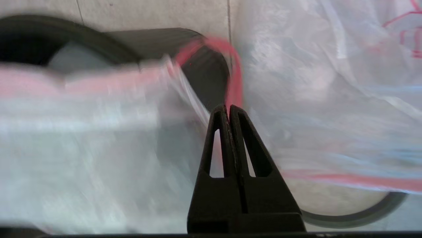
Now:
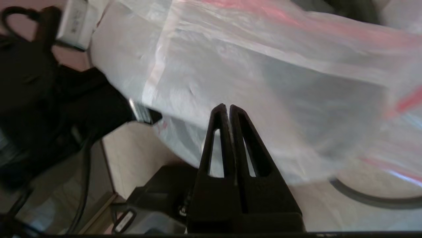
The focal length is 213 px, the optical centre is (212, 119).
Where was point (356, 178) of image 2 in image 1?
[313, 200]
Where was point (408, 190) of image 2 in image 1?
[367, 196]
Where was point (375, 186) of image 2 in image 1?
[336, 203]
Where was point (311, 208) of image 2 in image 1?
out of view
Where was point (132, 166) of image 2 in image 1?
out of view
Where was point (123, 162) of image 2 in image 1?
out of view
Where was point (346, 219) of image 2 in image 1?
out of view
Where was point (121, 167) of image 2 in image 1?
out of view
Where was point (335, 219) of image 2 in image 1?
out of view
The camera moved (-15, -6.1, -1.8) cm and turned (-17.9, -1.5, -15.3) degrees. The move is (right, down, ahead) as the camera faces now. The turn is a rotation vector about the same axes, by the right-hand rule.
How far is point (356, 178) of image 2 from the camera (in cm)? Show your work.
Match in image 1: (313, 200)
Lens distortion: small
Corrected for the turn = (313, 200) rotated by (17.9, 1.5, 15.3) degrees = (296, 153)
Shift in x = 296 - 356 = -60 px
Pixels from centre = 296 - 212 = 84 px
Depth = (focal length * move right - pixels from centre * move ahead) / shift = (213 * (-15) - 84 * (-1.8)) / (-60) = (-3195 - (-151.2)) / (-60) = -3043.8 / (-60) = 50.7 cm
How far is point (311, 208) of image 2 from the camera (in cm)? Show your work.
Match in image 1: out of view, so can't triangulate
Depth by eye: about 60.9 cm
